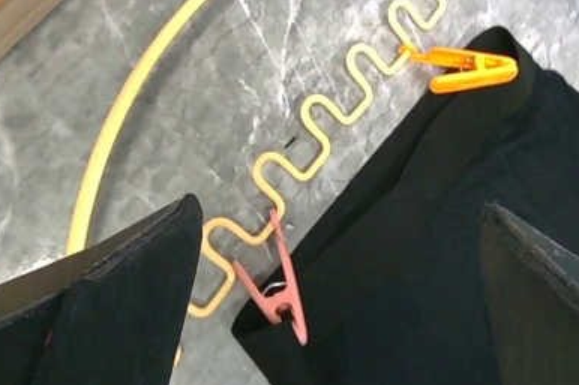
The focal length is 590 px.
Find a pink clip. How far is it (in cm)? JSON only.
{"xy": [281, 298], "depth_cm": 32.2}
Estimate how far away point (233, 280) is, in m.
0.33
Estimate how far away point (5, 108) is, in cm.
30.6
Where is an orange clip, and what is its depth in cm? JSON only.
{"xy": [471, 65], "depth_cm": 39.1}
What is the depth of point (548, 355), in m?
0.10
